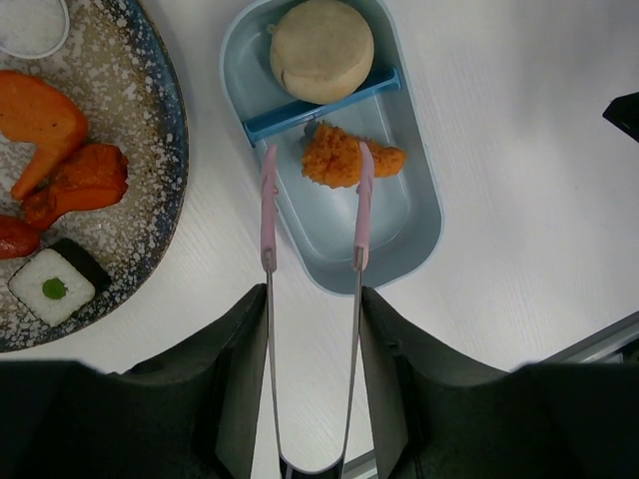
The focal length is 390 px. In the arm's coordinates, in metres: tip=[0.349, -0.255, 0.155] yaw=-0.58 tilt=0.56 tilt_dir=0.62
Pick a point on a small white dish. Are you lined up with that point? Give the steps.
Small white dish: at (18, 55)
Spot straight below the gripper: (276, 209)
Offset right in the picture ≈ -0.129 m
Offset up in the picture ≈ 0.090 m
Picture right, in the arm's axes = (cos(yaw), sin(yaw)) = (cos(-0.58), sin(-0.58)) = (0.836, -0.548)
Picture up, in the arm's axes = (-sin(yaw), cos(yaw)) = (0.548, 0.836)
Move = offset right × picture right + offset up × picture up = -0.129 × (0.836, -0.548) + 0.090 × (0.548, 0.836) = (-0.059, 0.146) m
Target = tip + move = (0.349, -0.255) + (-0.059, 0.146) = (0.290, -0.109) m
Length of the move = √((-0.059)² + 0.146²) = 0.157 m
Lined up (within 0.02 m)? 0.157 ≥ 0.02, so no
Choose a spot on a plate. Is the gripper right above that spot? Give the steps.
Plate: at (112, 67)
Spot straight below the gripper: (276, 209)
Offset right in the picture ≈ -0.092 m
Offset up in the picture ≈ 0.087 m
Picture right, in the arm's axes = (cos(yaw), sin(yaw)) = (cos(-0.58), sin(-0.58)) = (0.836, -0.548)
Picture up, in the arm's axes = (-sin(yaw), cos(yaw)) = (0.548, 0.836)
Move = offset right × picture right + offset up × picture up = -0.092 × (0.836, -0.548) + 0.087 × (0.548, 0.836) = (-0.029, 0.123) m
Target = tip + move = (0.349, -0.255) + (-0.029, 0.123) = (0.320, -0.132) m
Length of the move = √((-0.029)² + 0.123²) = 0.126 m
Lined up (within 0.02 m)? 0.126 ≥ 0.02, so no
